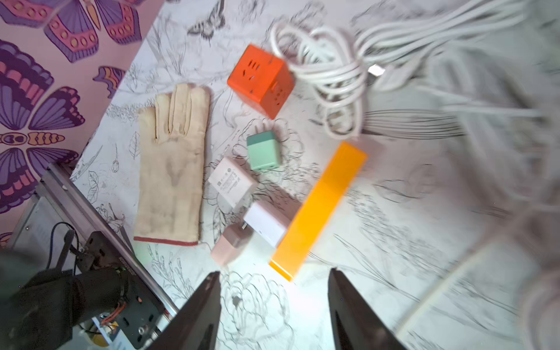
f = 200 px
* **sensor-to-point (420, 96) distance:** 24.4 centimetres
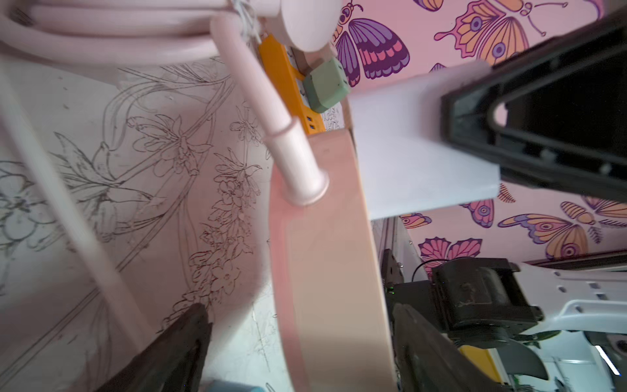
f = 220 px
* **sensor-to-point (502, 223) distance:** 50.4 centimetres
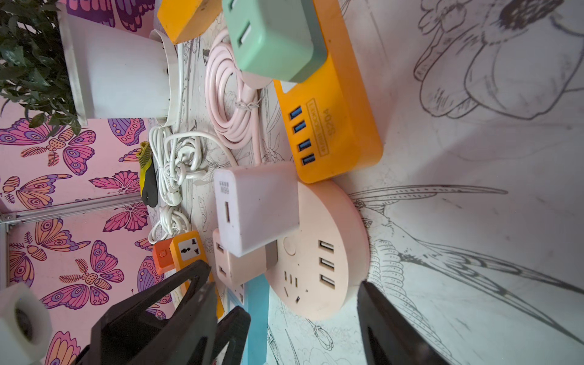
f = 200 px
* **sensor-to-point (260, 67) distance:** 10.4 centimetres
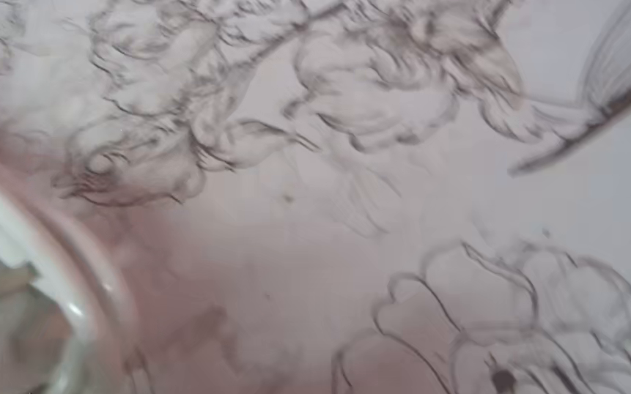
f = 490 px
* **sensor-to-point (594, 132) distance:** 19.8 centimetres
